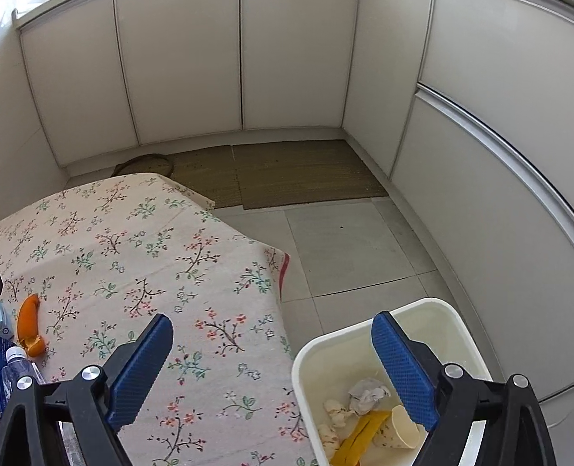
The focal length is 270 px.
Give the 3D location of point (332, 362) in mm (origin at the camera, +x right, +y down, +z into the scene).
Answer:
(52, 144, 273)

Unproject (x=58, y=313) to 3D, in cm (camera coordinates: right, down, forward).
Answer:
(-29.3, 10.1, 24.0)

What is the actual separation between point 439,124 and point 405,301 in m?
0.431

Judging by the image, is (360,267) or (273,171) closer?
(360,267)

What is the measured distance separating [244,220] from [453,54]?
2.279 ft

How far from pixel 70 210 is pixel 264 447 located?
0.464 metres

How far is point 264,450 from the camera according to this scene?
176 millimetres

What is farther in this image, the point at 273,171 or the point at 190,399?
the point at 273,171

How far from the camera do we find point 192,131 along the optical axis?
90.6 centimetres

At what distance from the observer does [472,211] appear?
18.48 inches

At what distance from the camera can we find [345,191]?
86.5 centimetres

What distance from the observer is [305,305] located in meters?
0.575

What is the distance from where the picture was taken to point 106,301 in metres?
0.264

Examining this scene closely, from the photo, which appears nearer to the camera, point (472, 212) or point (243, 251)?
point (243, 251)

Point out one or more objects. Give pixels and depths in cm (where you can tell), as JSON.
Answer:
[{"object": "peel", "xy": [29, 327]}, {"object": "tiled floor", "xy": [356, 244], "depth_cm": 71.1}, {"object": "paper cup", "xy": [402, 429], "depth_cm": 32.5}, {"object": "white bin", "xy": [464, 340], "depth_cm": 25.6}, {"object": "yellow wrapper", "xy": [358, 441], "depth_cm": 33.5}]

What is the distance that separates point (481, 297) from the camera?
45.6 cm

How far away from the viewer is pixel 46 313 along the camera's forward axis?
235mm

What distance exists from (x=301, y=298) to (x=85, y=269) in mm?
440
